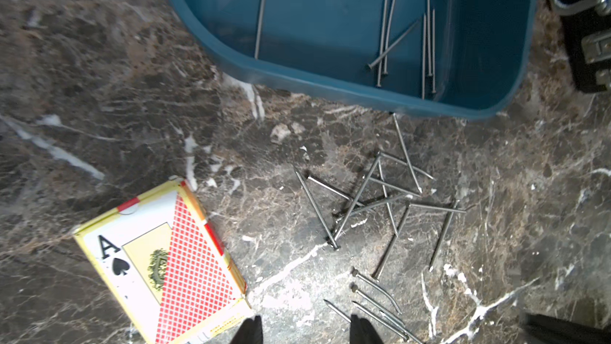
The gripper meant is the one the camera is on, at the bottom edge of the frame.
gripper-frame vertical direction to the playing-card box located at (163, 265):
Down
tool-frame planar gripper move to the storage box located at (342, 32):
Right: 2.9 cm / up: 10.4 cm
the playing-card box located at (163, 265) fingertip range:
11.5 cm
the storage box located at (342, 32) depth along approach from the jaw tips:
17.4 cm
